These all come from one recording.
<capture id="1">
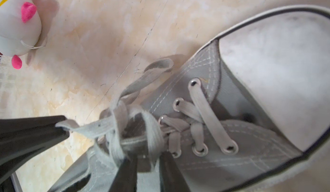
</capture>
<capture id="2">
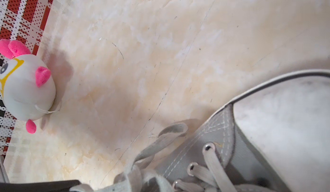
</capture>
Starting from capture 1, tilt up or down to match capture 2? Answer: up
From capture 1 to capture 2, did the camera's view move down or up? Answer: up
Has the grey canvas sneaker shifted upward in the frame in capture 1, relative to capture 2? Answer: yes
